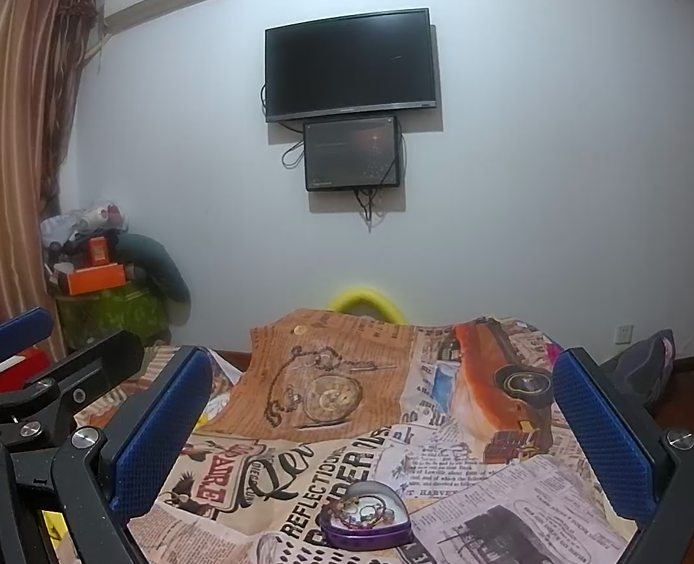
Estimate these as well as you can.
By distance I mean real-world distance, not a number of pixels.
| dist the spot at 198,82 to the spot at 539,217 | 169 cm |
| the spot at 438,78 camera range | 147 cm |
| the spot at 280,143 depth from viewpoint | 168 cm |
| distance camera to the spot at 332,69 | 149 cm |
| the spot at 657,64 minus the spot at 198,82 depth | -49 cm |
